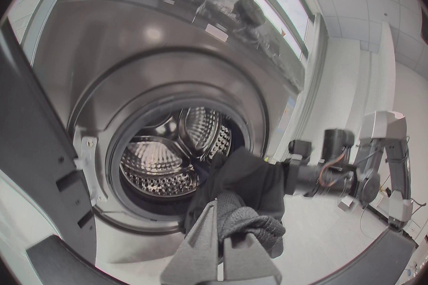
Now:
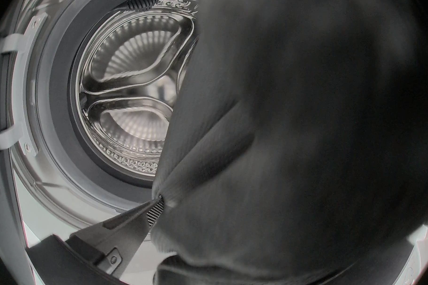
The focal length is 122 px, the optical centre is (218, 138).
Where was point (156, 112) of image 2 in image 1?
[161, 143]
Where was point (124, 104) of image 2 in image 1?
[137, 139]
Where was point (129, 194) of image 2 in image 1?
[153, 209]
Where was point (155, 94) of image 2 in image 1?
[161, 131]
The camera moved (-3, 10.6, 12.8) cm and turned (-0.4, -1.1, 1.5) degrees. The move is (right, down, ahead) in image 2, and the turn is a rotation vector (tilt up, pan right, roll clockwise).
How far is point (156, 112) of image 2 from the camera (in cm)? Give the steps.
Match in image 1: (161, 143)
Lens distortion: too large to triangulate
Depth by eye: about 35.2 cm
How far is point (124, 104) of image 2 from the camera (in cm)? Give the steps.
Match in image 1: (137, 139)
Lens distortion: too large to triangulate
Depth by eye: about 29.2 cm
